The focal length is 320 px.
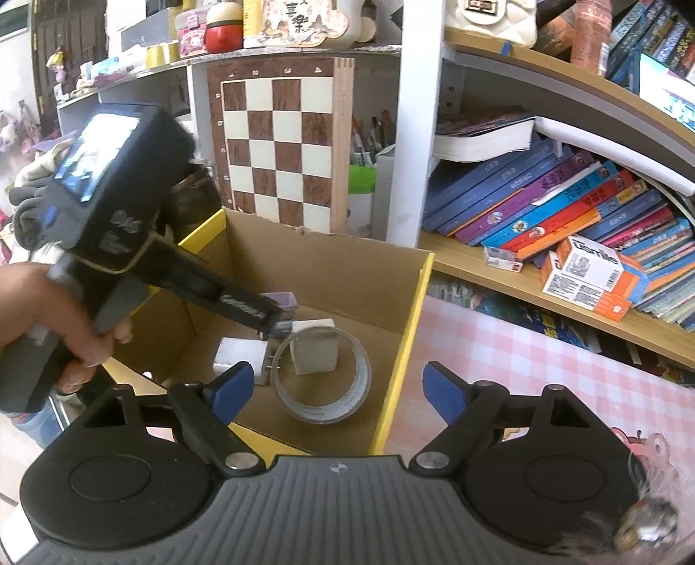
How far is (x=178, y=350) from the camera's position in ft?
1.080

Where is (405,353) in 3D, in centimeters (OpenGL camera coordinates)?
(4.6, -4.2, -20.7)

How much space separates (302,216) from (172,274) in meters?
0.198

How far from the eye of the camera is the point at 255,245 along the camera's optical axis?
0.365 metres

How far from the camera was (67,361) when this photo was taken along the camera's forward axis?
0.125 meters

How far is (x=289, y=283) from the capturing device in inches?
15.13

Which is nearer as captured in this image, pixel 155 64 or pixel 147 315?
pixel 147 315

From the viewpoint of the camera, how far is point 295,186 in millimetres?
310

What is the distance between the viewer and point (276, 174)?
1.020ft

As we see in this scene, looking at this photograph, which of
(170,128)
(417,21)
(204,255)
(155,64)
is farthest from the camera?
(155,64)

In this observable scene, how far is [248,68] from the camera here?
0.247 meters

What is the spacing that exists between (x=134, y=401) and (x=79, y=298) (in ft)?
0.302

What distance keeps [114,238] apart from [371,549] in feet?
0.451

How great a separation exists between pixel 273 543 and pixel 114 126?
0.530 ft

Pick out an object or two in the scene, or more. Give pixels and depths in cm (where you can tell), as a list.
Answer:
- truck (285, 300)
- tape roll (322, 374): 32.7 cm
- box (404, 343): 22.0 cm
- white cube (315, 352): 30.4 cm
- pink checked tablecloth (500, 361): 34.5 cm

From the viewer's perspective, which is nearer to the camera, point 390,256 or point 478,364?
point 390,256

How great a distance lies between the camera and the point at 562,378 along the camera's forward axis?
32.0 cm

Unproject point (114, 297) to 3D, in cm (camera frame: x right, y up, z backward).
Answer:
(-11.7, -0.5, -14.3)
